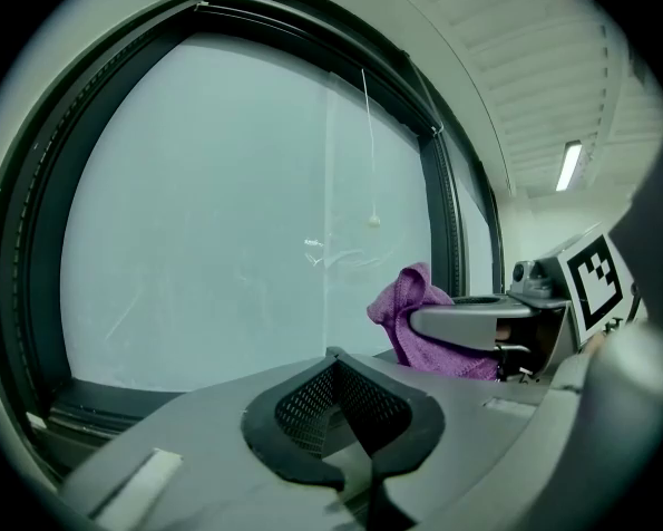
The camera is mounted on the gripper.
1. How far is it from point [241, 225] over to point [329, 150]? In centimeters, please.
23.1 cm.
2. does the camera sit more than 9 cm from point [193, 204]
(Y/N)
Y.
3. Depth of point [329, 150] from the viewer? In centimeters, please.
29.7 cm.
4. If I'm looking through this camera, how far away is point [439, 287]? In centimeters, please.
46.0 cm.
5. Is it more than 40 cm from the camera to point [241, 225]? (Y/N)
N.
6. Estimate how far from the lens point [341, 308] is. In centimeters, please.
29.1 cm.
